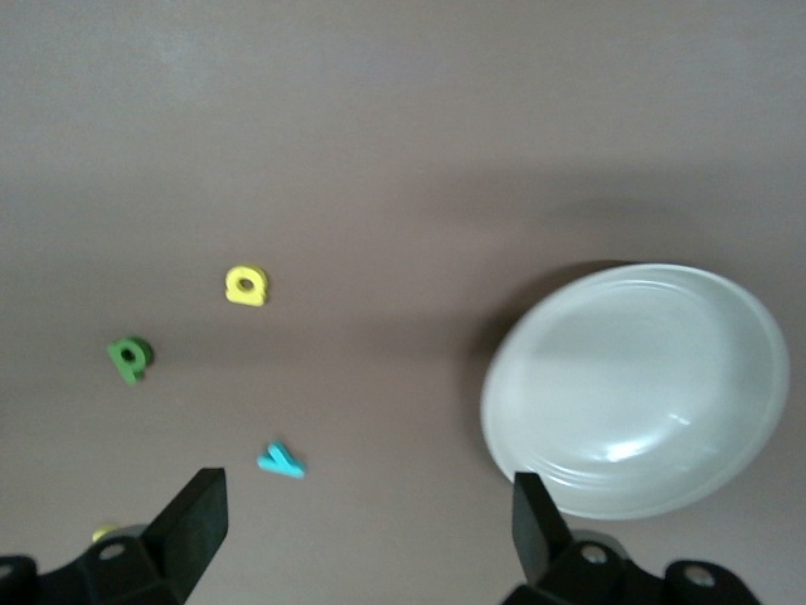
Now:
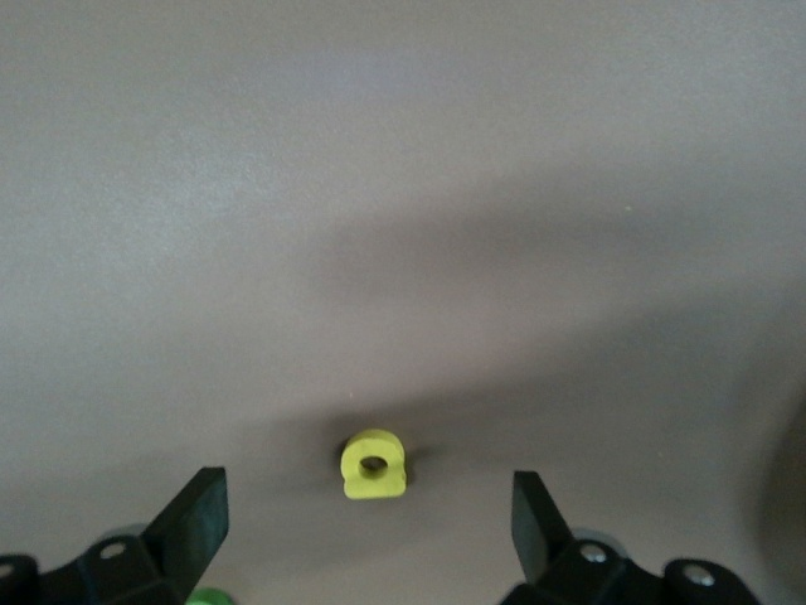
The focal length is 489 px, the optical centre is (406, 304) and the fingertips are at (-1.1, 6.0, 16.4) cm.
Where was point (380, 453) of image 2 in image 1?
[251, 278]
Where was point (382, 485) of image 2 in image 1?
[249, 297]
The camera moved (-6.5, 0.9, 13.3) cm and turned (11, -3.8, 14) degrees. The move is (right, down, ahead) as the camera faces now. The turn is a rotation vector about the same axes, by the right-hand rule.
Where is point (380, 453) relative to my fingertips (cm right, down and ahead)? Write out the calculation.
Match in image 1: (251, 278)
Lens distortion: small
With the camera's turn undone = (251, 278) rotated by (-11, 3.8, -14) degrees = (293, 406)
Parallax in x = 293 − 380 = -87 px
Pixels from centre = 293 − 406 = -113 px
Depth = (focal length × move right − pixels from centre × move ahead) / parallax = (489 × (-6.5) − (-113) × 13.3) / (-87) = (-3178.5 − (-1502.9)) / (-87) = -1675.6 / (-87) = 19.3 cm
Right of the camera = (x − centre x) × depth / focal length = (380 − 406) × 19.3 / 489 = -1.0 cm
Down from the camera = (y − centre y) × depth / focal length = (453 − 304) × 19.3 / 489 = 5.9 cm
From the fingertips = (right, down, depth) − fingertips = (-1.0, 5.9, 19.3) − (-1.1, 6.0, 16.4) = (0.1, -0.1, 2.9) cm
Between the fingers? no
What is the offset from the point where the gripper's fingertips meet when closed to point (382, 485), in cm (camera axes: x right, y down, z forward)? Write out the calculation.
Match in image 1: (249, 297)
Lens distortion: small
With the camera's turn undone = (249, 297) rotated by (-11, 3.8, -14) degrees = (295, 425)
Parallax in x = 295 − 382 = -87 px
Pixels from centre = 295 − 406 = -111 px
Depth = (focal length × move right − pixels from centre × move ahead) / parallax = (489 × (-6.5) − (-111) × 13.3) / (-87) = (-3178.5 − (-1476.3)) / (-87) = -1702.2 / (-87) = 19.6 cm
Right of the camera = (x − centre x) × depth / focal length = (382 − 406) × 19.6 / 489 = -1.0 cm
Down from the camera = (y − centre y) × depth / focal length = (485 − 304) × 19.6 / 489 = 7.3 cm
From the fingertips = (right, down, depth) − fingertips = (-1.0, 7.3, 19.6) − (-1.1, 6.0, 16.4) = (0.1, 1.3, 3.2) cm
Between the fingers? no
